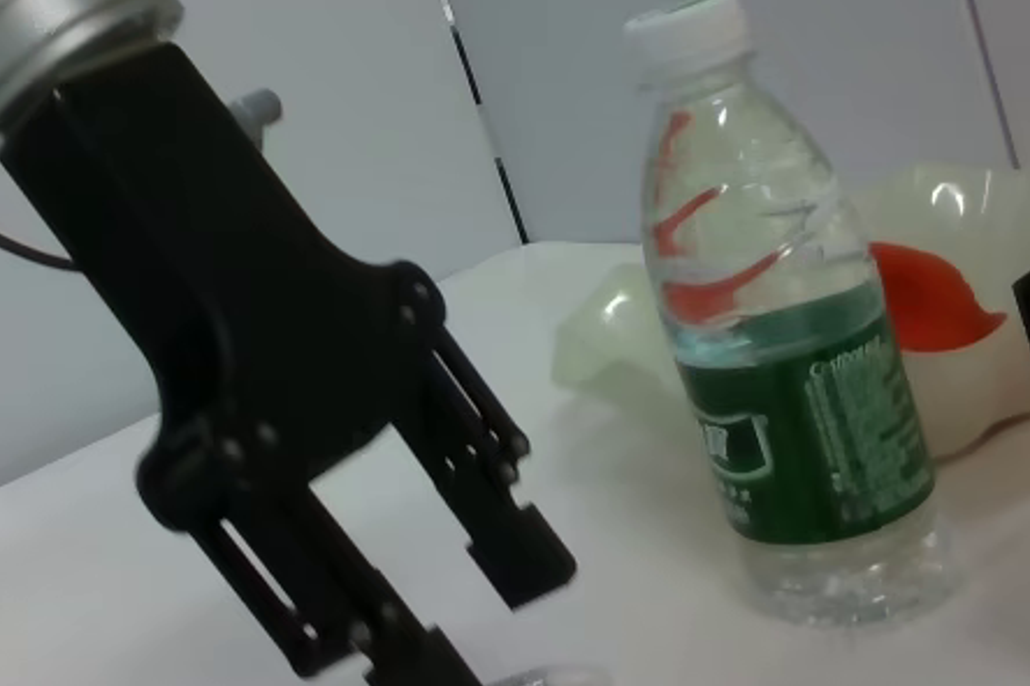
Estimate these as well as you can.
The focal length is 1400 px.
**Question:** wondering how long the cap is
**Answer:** approximately 2.9 centimetres

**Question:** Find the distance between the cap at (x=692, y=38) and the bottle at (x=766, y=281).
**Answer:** approximately 6.8 centimetres

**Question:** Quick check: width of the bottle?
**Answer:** approximately 5.8 centimetres

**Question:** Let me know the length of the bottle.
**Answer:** approximately 17.8 centimetres

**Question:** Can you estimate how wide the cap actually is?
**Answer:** approximately 1.8 centimetres

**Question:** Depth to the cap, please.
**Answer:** approximately 37.2 centimetres

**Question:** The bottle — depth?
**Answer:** approximately 37.4 centimetres

